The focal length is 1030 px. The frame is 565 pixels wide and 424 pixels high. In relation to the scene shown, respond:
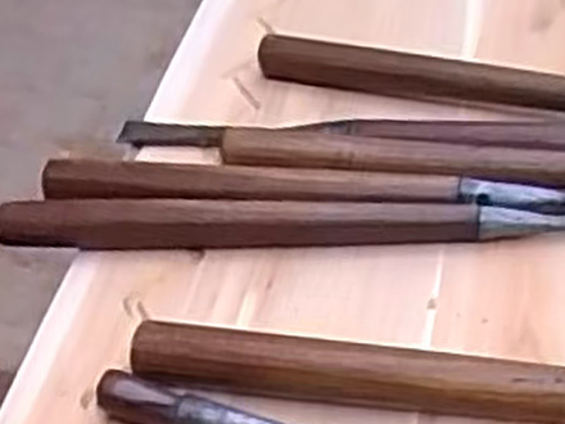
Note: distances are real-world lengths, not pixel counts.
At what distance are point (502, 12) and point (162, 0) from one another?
130.7cm

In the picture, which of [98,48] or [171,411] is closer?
[171,411]

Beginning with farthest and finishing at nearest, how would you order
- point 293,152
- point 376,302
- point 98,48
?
point 98,48
point 293,152
point 376,302

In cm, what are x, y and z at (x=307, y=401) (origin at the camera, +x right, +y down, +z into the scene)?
(0.8, 5.9, 31.8)

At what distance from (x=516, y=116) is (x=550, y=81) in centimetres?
2.3

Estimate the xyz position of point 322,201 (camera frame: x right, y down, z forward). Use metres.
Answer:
(0.015, -0.004, 0.370)

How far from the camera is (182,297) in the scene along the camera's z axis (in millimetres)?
365

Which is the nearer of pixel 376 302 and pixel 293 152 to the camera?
pixel 376 302

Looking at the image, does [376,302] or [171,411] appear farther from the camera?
[376,302]

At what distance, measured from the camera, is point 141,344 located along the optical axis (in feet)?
1.063

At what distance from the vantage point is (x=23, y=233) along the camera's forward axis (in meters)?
0.377

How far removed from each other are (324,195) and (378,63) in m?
0.087

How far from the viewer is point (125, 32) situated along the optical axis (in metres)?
1.696

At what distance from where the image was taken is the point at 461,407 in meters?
0.305

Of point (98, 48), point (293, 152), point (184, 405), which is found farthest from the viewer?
point (98, 48)

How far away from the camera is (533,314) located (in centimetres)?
34.1

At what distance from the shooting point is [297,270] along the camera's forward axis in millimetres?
368

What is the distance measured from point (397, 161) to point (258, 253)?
0.061 m

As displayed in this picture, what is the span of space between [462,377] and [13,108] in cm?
137.6

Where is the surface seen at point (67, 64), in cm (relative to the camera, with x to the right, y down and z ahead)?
(-32.8, -22.6, 163.4)

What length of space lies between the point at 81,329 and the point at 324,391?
0.092 meters

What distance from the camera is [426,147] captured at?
385mm

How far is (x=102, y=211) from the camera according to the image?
0.376m
